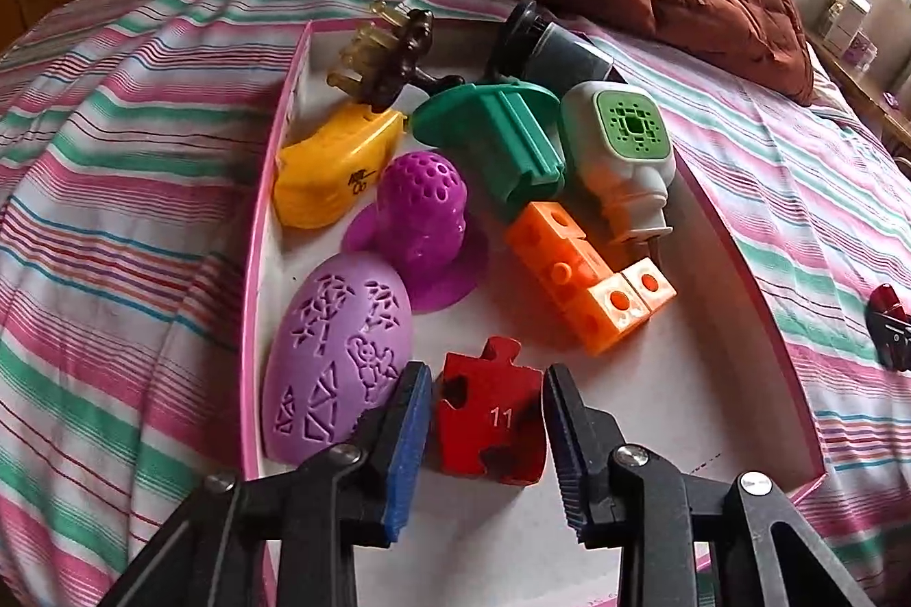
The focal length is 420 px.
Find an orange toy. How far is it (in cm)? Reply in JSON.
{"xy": [600, 303], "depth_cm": 14.0}
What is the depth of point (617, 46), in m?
0.330
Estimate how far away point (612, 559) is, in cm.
11.2
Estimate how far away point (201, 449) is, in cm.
10.7
